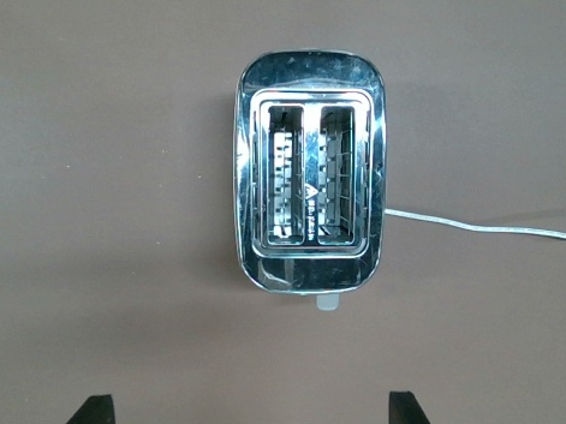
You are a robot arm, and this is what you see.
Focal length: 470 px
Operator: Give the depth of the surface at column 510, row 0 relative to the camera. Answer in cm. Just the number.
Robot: 63.9
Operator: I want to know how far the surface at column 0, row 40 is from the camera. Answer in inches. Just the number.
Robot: 24.6
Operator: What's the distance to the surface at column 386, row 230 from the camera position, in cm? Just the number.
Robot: 66.1
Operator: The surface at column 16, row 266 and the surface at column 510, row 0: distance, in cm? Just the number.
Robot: 77.4
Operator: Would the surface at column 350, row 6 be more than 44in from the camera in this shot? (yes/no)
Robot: no
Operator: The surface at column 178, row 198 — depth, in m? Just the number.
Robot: 0.648
